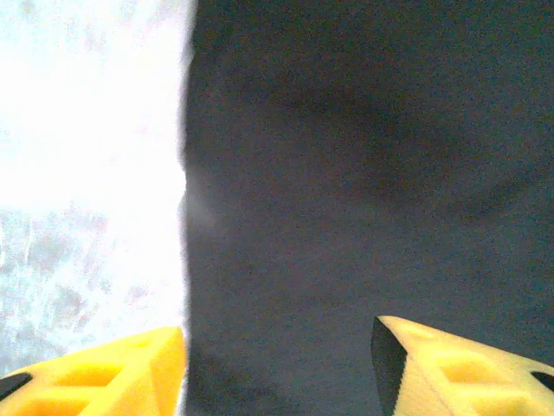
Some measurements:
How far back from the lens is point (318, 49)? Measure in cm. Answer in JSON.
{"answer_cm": 11.5}
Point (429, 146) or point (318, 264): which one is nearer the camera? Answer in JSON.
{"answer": "point (429, 146)"}
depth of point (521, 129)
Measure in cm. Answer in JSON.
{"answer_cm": 11.8}
